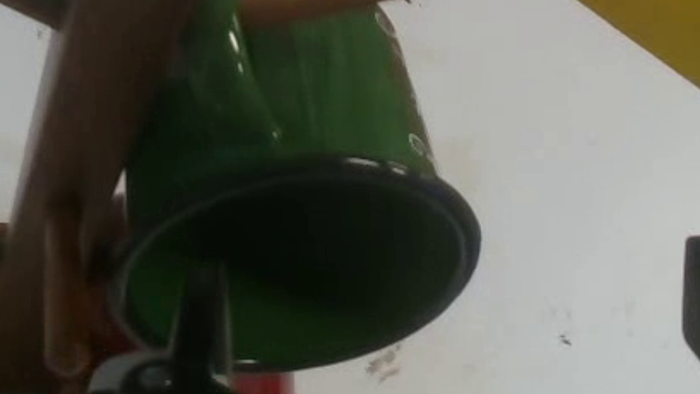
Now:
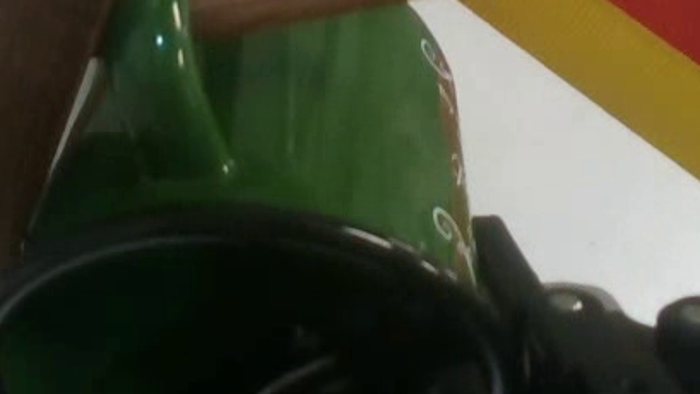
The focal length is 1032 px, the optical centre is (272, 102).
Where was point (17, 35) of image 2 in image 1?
[128, 40]
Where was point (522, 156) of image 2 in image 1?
[530, 70]
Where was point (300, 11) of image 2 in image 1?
[304, 15]
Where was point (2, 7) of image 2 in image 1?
[119, 25]
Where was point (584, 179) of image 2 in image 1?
[585, 88]
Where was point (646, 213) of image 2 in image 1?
[641, 117]
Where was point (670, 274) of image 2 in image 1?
[659, 170]
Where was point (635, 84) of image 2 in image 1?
out of view
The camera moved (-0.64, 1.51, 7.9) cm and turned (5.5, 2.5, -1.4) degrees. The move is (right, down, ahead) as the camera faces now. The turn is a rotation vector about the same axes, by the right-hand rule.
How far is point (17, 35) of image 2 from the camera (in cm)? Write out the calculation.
In image 1: (128, 40)
Lens distortion: small
Without the rotation = (128, 40) rotated by (-5.5, -2.5, 1.4) degrees = (82, 135)
Shift in y = 135 - 35 = 100 px
Pixels from centre = 135 - 102 = 33 px
Depth = (focal length * move down - pixels from centre * move ahead) / shift = (1032 * 1.51 - 33 * 7.9) / 100 = (1558.32 - 260.7) / 100 = 1297.62 / 100 = 13.0 cm
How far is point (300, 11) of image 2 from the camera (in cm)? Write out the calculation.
In image 1: (304, 15)
Lens distortion: small
Without the rotation = (304, 15) rotated by (-5.5, -2.5, 1.4) degrees = (260, 115)
Shift in y = 115 - 11 = 104 px
Pixels from centre = 115 - 102 = 13 px
Depth = (focal length * move down - pixels from centre * move ahead) / shift = (1032 * 1.51 - 13 * 7.9) / 104 = (1558.32 - 102.7) / 104 = 1455.62 / 104 = 14.0 cm
